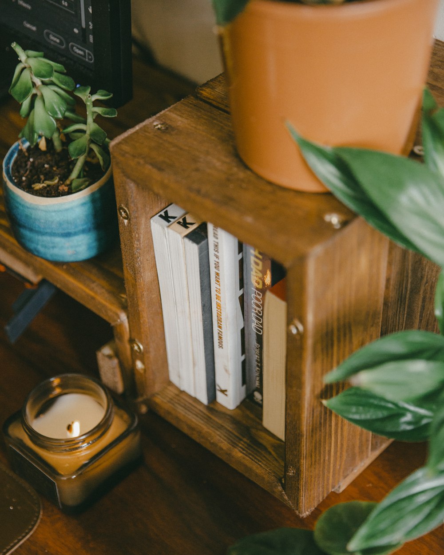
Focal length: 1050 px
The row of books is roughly one hundred twenty-six millimetres across.
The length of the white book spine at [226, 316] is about one hundred seventy-eight millimetres.
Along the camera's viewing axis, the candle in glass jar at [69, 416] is one thousand one hundred six millimetres out.
